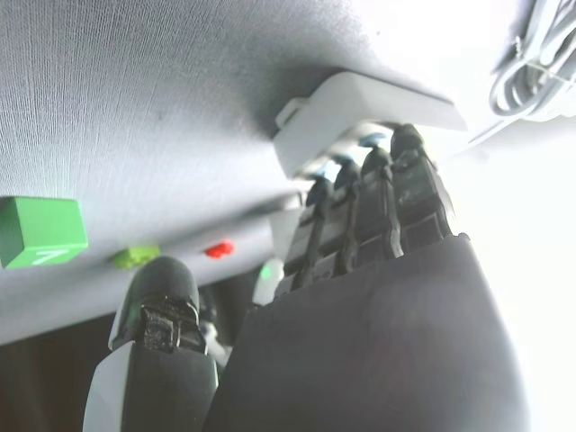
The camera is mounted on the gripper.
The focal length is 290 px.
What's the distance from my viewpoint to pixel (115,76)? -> ~9 centimetres
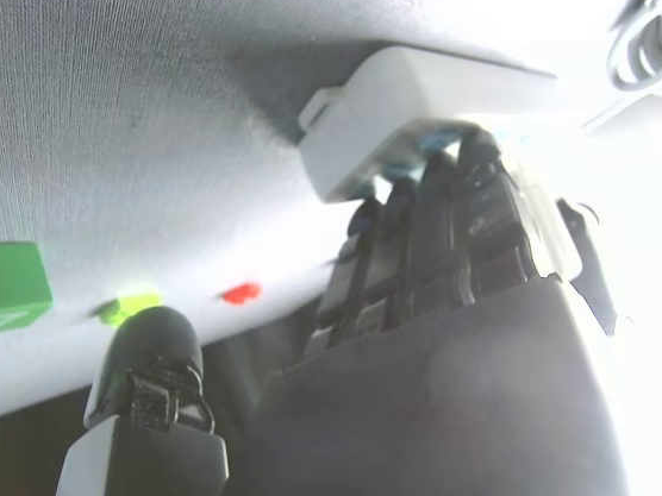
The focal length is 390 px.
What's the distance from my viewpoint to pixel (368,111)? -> ~12 centimetres
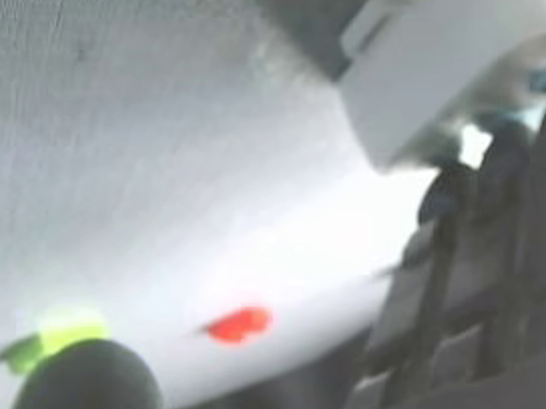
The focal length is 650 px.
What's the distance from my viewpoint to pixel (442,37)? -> ~13 centimetres
